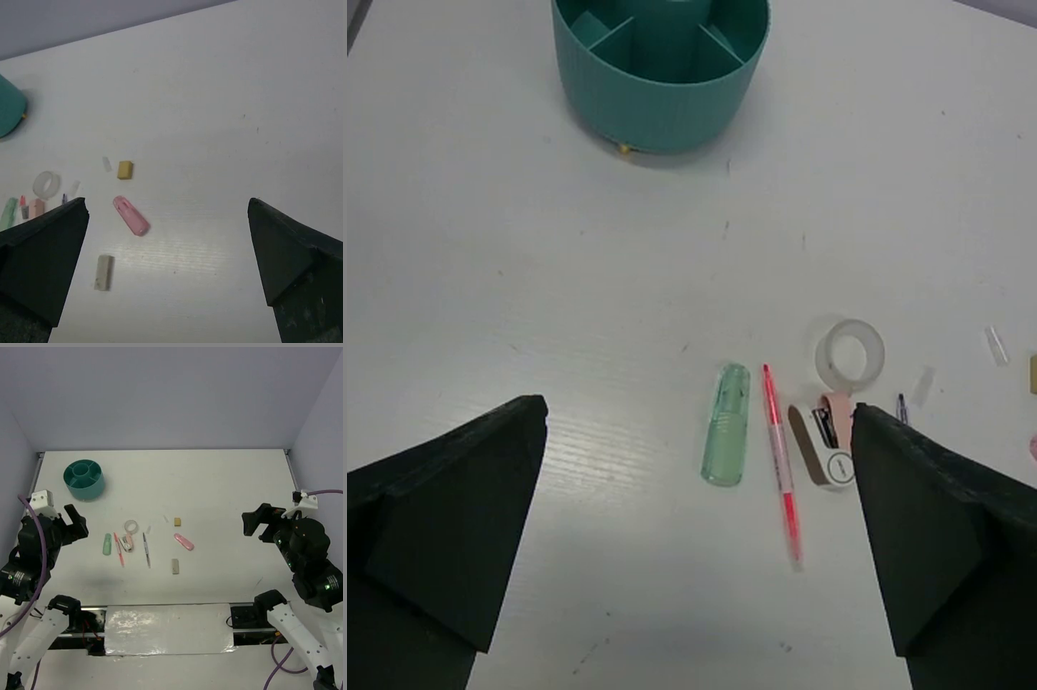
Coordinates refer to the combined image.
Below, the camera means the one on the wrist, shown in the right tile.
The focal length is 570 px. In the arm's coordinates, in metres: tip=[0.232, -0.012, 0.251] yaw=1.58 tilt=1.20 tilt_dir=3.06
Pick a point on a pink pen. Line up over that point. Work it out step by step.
Pink pen: at (779, 468)
Where the gripper would land: (629, 483)
Error right in the picture: about 0.103 m
Error up in the picture: about 0.013 m
Picture right, in the arm's axes = (cos(yaw), sin(yaw)) = (cos(1.58), sin(1.58)) = (-0.009, 1.000)
Picture up, in the arm's axes = (-sin(yaw), cos(yaw)) = (-1.000, -0.009)
Move = error right * picture right + error up * picture up = 0.103 * (-0.009, 1.000) + 0.013 * (-1.000, -0.009) = (-0.014, 0.103) m
Goal = tip + move = (0.232, -0.012) + (-0.014, 0.103) = (0.218, 0.091) m
Length of the move = sqrt((-0.014)^2 + 0.103^2) = 0.104 m
Already lined up (within 0.02 m)? 0.104 >= 0.02, so no
